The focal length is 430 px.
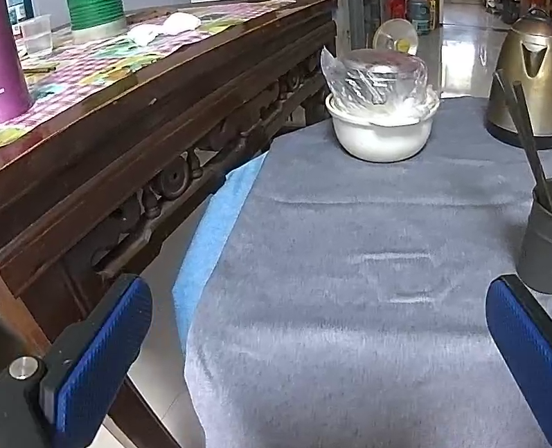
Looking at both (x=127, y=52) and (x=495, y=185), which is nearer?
(x=495, y=185)

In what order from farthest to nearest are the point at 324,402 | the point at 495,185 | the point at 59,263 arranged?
the point at 495,185, the point at 59,263, the point at 324,402

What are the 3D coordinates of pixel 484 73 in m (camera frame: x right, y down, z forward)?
(1.502, -1.056, 2.659)

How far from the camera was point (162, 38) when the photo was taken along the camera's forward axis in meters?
0.66

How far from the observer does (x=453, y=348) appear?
0.36 m

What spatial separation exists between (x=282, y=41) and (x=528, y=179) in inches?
20.15

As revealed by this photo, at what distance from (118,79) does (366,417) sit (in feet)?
1.48

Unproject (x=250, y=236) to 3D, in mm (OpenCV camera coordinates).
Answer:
(-32, 16, 528)

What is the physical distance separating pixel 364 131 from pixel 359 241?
19.1cm

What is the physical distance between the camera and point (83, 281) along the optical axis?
16.93 inches

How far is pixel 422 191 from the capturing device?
563mm

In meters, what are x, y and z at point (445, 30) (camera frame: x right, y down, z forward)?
(1.720, -1.941, 3.751)

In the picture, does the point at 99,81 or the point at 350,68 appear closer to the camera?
the point at 99,81

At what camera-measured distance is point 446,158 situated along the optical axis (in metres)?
0.62

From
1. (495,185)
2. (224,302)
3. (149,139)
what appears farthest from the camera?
(495,185)

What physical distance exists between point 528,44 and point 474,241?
13.78 inches

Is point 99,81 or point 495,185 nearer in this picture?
point 99,81

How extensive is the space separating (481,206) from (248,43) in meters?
0.43

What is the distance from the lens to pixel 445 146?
2.153 ft

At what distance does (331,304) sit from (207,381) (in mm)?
147

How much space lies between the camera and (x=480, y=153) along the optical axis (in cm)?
62.6

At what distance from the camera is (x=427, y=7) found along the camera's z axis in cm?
373.1

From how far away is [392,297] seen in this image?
1.388 feet
